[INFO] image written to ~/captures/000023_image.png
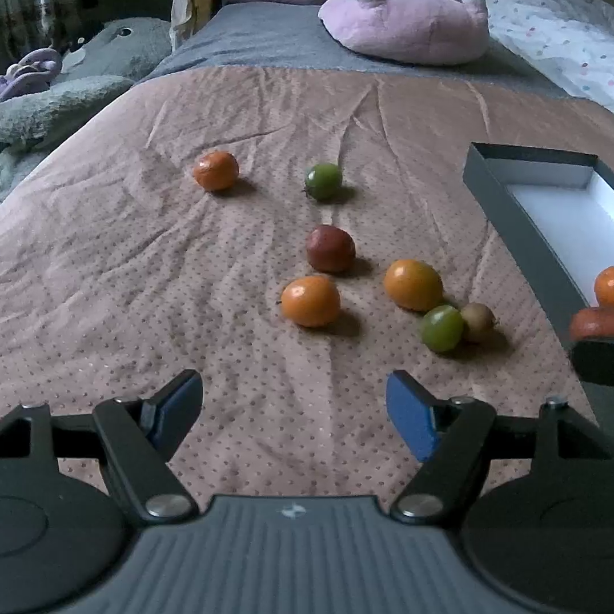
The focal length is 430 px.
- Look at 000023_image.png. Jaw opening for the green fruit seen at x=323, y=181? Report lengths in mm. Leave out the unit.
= 33
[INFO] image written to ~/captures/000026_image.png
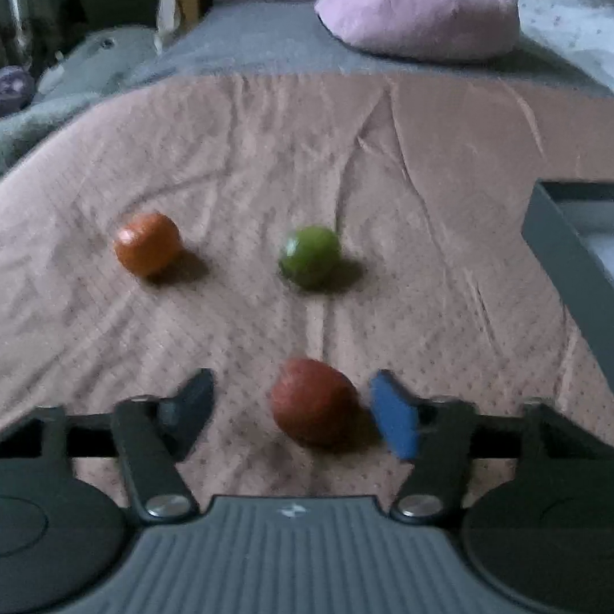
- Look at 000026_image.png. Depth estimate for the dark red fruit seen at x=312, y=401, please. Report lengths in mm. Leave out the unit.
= 158
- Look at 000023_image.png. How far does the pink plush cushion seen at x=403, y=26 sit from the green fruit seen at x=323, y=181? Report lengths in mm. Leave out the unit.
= 445
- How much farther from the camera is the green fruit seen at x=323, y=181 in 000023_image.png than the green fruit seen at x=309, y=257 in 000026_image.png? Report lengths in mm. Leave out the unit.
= 134
